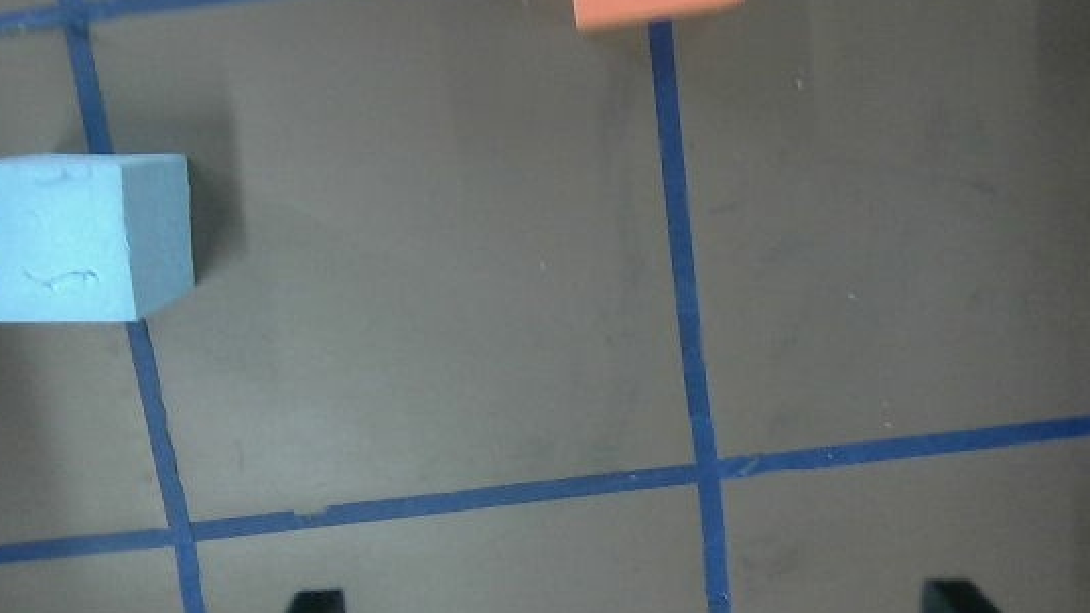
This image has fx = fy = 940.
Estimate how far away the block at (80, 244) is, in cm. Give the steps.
True span ≈ 6.0 cm
Edge pixels: (78, 158), (82, 320)
Span in the image = √((82 - 78)² + (320 - 158)²) = 162 px
Distance = focal length × true span / span in the image = 940 × 6.0 / 162 = 34.8 cm
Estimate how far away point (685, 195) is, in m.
0.398
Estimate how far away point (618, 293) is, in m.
0.407
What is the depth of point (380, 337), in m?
0.412
